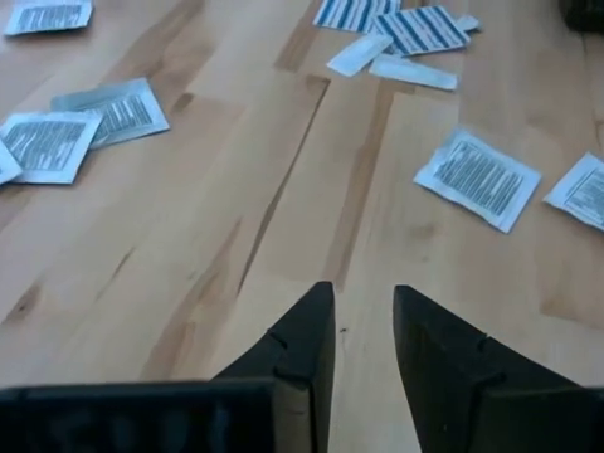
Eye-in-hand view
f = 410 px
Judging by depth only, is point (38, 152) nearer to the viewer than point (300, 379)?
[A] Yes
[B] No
[B]
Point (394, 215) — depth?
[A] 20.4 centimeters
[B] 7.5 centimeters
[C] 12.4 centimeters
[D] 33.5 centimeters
[A]
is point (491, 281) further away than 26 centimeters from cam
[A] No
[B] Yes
[A]
